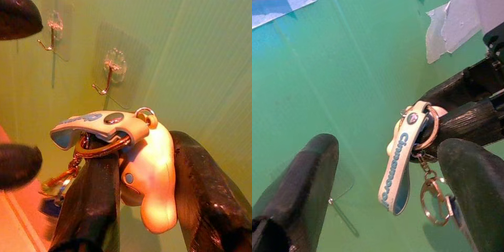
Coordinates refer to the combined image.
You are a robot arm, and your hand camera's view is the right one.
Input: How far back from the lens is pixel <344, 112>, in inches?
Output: about 7.7 inches
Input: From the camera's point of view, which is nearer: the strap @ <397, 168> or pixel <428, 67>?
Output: the strap @ <397, 168>
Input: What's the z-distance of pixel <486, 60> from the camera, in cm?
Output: about 13.2 centimetres
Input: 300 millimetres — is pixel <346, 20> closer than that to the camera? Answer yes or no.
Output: yes
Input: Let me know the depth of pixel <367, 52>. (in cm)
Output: about 19.5 centimetres
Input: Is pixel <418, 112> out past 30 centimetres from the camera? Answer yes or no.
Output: no
